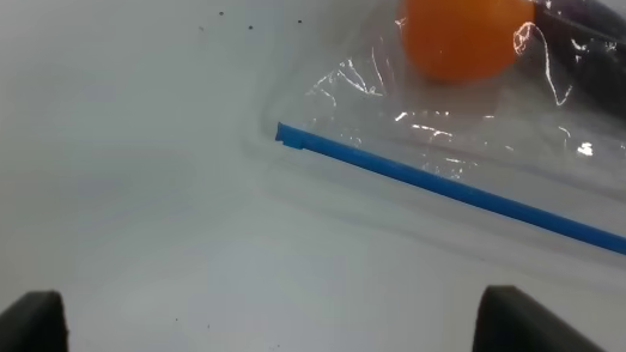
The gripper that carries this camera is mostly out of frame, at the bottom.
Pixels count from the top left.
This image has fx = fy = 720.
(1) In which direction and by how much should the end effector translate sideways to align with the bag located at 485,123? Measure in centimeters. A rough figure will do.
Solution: Right 13 centimeters
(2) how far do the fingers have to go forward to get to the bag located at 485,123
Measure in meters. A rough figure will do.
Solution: About 0.29 meters
